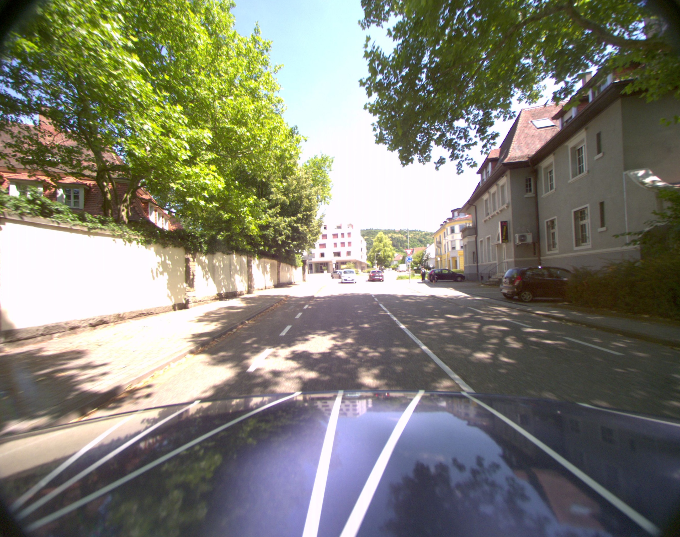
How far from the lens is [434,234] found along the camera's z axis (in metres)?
64.9

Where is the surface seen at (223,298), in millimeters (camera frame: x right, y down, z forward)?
(-5884, 1359, 11877)

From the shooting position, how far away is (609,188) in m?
10.6

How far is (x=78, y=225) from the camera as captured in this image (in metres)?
6.18

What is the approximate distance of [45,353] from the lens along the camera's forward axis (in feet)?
15.9

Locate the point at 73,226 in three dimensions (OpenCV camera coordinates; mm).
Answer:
(-6699, -1123, 5973)

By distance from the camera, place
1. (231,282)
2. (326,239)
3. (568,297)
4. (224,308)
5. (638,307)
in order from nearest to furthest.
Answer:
(638,307)
(568,297)
(224,308)
(231,282)
(326,239)

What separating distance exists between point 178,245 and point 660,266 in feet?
47.8

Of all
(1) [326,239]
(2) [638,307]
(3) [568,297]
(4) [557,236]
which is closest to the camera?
(2) [638,307]

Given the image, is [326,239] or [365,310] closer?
[365,310]

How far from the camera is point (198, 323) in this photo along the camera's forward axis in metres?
7.40

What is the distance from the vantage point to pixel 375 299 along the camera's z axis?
13.1 m

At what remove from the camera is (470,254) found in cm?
2506

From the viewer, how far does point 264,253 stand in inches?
694

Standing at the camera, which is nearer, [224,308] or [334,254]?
[224,308]

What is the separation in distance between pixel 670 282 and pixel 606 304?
152cm

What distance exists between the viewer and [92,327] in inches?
236

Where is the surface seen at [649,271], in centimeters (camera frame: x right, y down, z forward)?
(777, 0, 602)

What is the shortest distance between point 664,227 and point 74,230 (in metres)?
17.2

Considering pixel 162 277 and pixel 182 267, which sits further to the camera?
pixel 182 267

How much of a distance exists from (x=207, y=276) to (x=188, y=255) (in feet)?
5.17

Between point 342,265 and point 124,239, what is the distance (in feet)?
224

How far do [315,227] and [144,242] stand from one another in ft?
39.8
